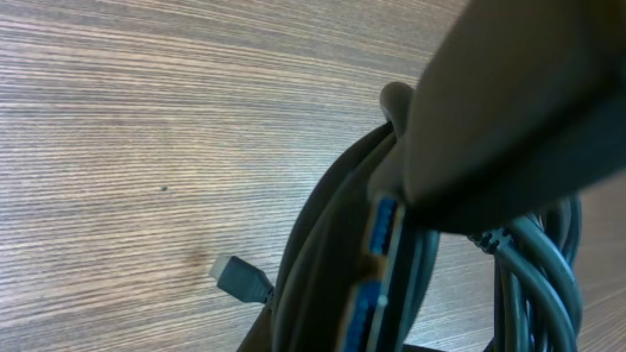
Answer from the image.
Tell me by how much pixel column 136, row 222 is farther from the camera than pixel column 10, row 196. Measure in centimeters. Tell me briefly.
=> 3.0 centimetres, approximately.
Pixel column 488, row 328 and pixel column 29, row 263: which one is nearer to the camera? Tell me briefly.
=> Pixel column 29, row 263, I think.
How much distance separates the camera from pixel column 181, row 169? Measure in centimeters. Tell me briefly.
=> Somewhere near 23.1 centimetres.
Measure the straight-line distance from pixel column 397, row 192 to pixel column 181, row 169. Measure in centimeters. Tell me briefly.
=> approx 18.7 centimetres
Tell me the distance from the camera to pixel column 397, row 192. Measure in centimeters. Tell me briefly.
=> About 7.0 centimetres from the camera.
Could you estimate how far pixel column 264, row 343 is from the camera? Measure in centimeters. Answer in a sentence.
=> I'd say 7.0 centimetres.
